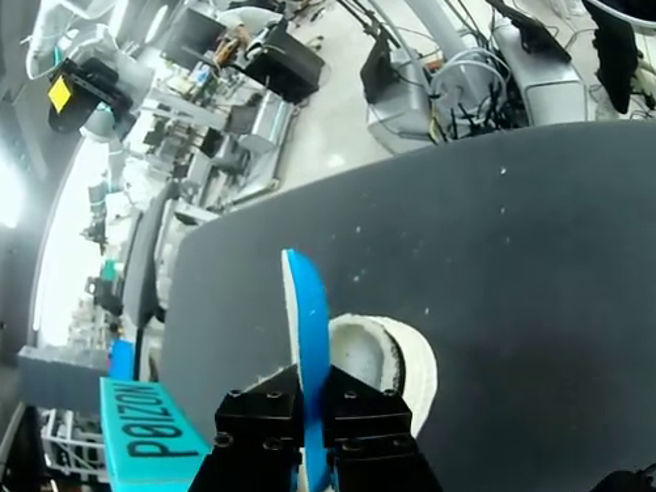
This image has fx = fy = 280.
How far off is pixel <424, 272> from whoever took this picture, in mm? A rough figure will do. Tell me briefly.
Answer: The distance between the lens and pixel <424, 272> is 180 millimetres.
Report the depth value at the teal cardboard shoebox at <147, 440>. Give it in mm. A rough figure will do. Answer in a sentence.
Answer: From the viewpoint of this photo, the teal cardboard shoebox at <147, 440> is 254 millimetres away.
Measure the straight-line distance from the thin blue insole at <304, 327> to the black tabletop at <513, 250>. Give it in mm. A rough figure will do. Answer in a sentence.
Answer: A string stretched from the thin blue insole at <304, 327> to the black tabletop at <513, 250> would measure 133 millimetres.
what is distance of pixel <478, 386> to the camera
Give it in mm. A rough figure will do. Tell me briefly.
Answer: Pixel <478, 386> appears at a camera distance of 129 millimetres.
Which one is closer up, the thin blue insole at <304, 327> or pixel <452, 89>? Answer in a sentence.
Answer: Between the thin blue insole at <304, 327> and pixel <452, 89>, the one closer to the camera is the thin blue insole at <304, 327>.
How long would a straight line from pixel <316, 158> to the teal cardboard shoebox at <147, 440> be, in mm? A rough figure will do. Answer in a sentence.
Answer: Measured in 3D, the distance from pixel <316, 158> to the teal cardboard shoebox at <147, 440> is 1609 millimetres.
Is the black tabletop at <513, 250> nearer the camera than pixel <431, 161>, or is it the reverse? Answer in a sentence.
Answer: Between pixel <431, 161> and the black tabletop at <513, 250>, the nearer to the camera turns out to be the black tabletop at <513, 250>.
